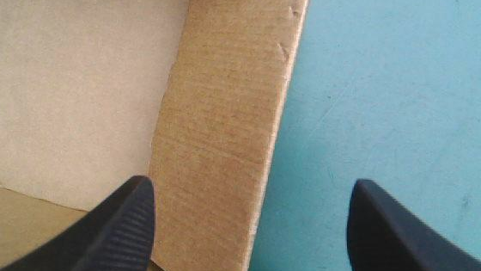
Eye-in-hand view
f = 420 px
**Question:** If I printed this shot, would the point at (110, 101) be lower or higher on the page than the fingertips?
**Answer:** higher

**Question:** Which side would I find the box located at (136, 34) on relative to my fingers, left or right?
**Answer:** left

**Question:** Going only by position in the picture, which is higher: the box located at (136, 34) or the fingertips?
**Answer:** the box located at (136, 34)

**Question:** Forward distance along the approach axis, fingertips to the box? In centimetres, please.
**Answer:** 21.1

